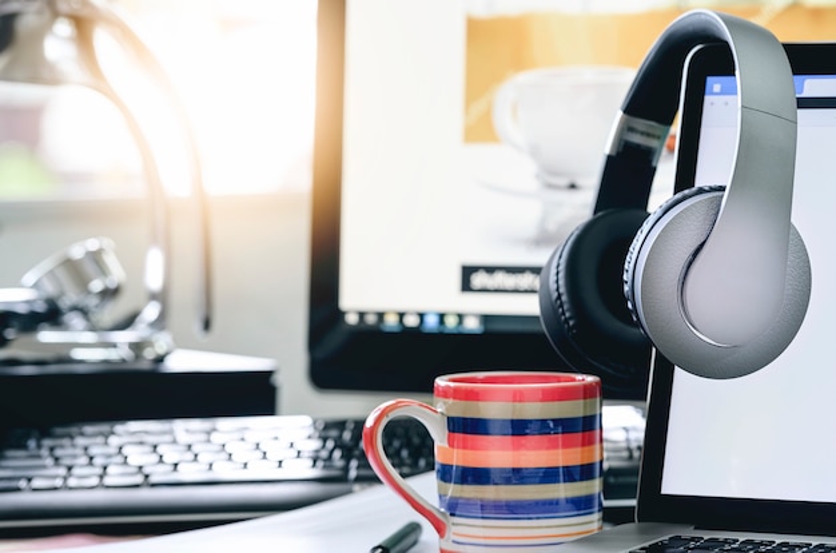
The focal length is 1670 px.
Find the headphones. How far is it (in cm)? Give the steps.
Pixel: (695, 237)
Endpoints: (631, 394), (751, 23)
Apparent size = sqrt((751 - 631)^2 + (394 - 23)^2) = 390 px
True size: about 17.6 cm
Distance from the camera = focal length * true size / apparent size = 1670 * 17.6 / 390 = 75.4 cm
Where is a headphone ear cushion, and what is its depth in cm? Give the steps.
Pixel: (596, 303)
Endpoints: (586, 222), (612, 396)
Apparent size = sqrt((612 - 586)^2 + (396 - 222)^2) = 176 px
True size: about 9.5 cm
Distance from the camera = focal length * true size / apparent size = 1670 * 9.5 / 176 = 90.1 cm
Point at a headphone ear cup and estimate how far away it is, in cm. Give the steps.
Pixel: (668, 277)
Endpoints: (641, 227), (771, 361)
Apparent size = sqrt((771 - 641)^2 + (361 - 227)^2) = 187 px
True size: about 8.3 cm
Distance from the camera = focal length * true size / apparent size = 1670 * 8.3 / 187 = 74.1 cm
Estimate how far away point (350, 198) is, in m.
1.286
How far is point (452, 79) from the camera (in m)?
1.272
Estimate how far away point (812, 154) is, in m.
0.876
